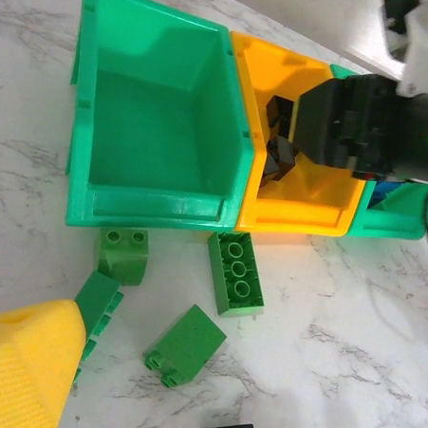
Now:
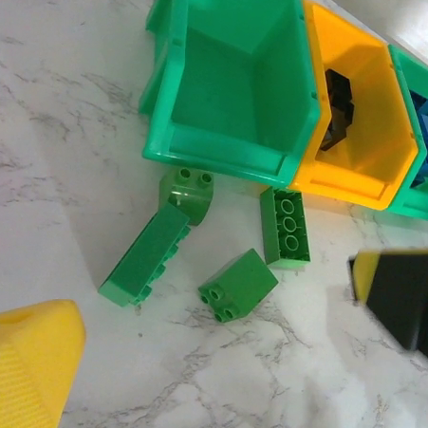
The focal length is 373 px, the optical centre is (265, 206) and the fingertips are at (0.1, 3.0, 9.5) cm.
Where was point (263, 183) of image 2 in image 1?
[206, 230]
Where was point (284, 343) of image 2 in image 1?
[244, 397]
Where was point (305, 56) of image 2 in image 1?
[234, 94]
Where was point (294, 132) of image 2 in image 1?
[230, 174]
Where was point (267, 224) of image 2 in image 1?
[216, 271]
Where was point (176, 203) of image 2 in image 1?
[107, 268]
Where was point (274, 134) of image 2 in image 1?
[215, 176]
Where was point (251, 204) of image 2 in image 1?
[198, 252]
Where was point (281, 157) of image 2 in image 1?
[220, 201]
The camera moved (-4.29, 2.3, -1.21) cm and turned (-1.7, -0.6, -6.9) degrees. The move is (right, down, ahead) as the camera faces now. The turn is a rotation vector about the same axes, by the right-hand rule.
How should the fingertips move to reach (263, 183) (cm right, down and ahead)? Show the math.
Same point in image 1: (206, 230)
Lens distortion: small
Without the rotation = (206, 230) rotated by (1.7, 0.6, 6.9) degrees = (208, 212)
Shift in x = 208 − 263 = -55 px
Pixels from centre = 208 − 265 = -57 px
Depth = (focal length × move right − pixels from centre × move ahead) ÷ shift = (373 × (-4.29) − (-57) × (-1.21)) ÷ (-55) = (-1600.17 − 68.97) ÷ (-55) = -1669.14 ÷ (-55) = 30.3 cm
Right of the camera = (x − centre x) × depth ÷ focal length = (263 − 265) × 30.3 ÷ 373 = -0.2 cm
Down from the camera = (y − centre y) × depth ÷ focal length = (183 − 206) × 30.3 ÷ 373 = -1.9 cm
From the fingertips = (right, down, depth) − fingertips = (-0.2, -1.9, 30.3) − (0.1, 3.0, 9.5) = (-0.3, -4.9, 20.8) cm
Between the fingers? no
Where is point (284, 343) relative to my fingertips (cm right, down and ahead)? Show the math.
Same point in image 1: (244, 397)
Lens distortion: small
Without the rotation = (244, 397) rotated by (1.7, 0.6, 6.9) degrees = (226, 380)
Shift in x = 226 − 284 = -58 px
Pixels from centre = 226 − 265 = -39 px
Depth = (focal length × move right − pixels from centre × move ahead) ÷ shift = (373 × (-4.29) − (-39) × (-1.21)) ÷ (-58) = (-1600.17 − 47.19) ÷ (-58) = -1647.36 ÷ (-58) = 28.4 cm
Right of the camera = (x − centre x) × depth ÷ focal length = (284 − 265) × 28.4 ÷ 373 = 1.4 cm
Down from the camera = (y − centre y) × depth ÷ focal length = (343 − 206) × 28.4 ÷ 373 = 10.4 cm
From the fingertips = (right, down, depth) − fingertips = (1.4, 10.4, 28.4) − (0.1, 3.0, 9.5) = (1.3, 7.4, 18.9) cm
Between the fingers? no
